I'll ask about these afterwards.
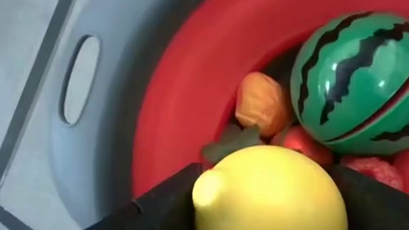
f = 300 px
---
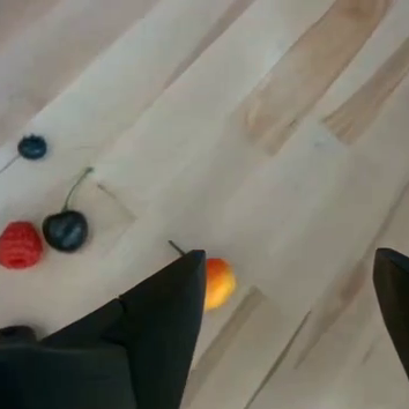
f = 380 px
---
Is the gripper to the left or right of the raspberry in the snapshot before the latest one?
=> left
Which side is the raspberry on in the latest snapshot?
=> left
